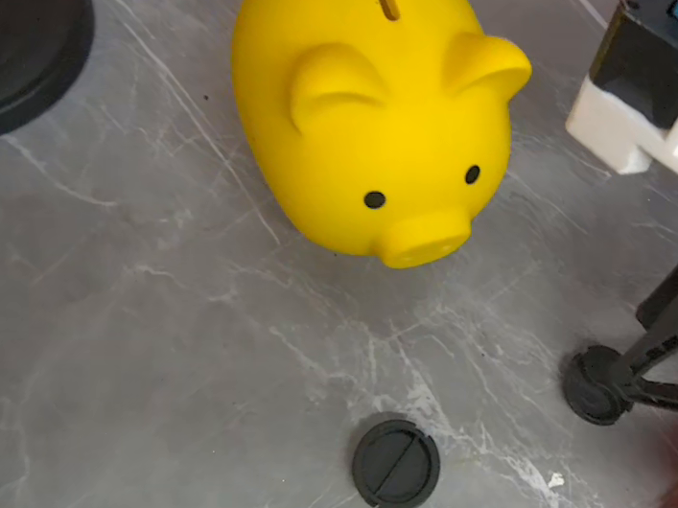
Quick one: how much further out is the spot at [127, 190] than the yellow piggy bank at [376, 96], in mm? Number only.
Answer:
100
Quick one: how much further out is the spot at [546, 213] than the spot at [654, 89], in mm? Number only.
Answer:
141
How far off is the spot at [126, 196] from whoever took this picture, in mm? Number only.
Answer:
311
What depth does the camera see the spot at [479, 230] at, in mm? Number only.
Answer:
309
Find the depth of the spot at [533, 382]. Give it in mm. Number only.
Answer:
283
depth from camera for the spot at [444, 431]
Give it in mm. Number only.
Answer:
275
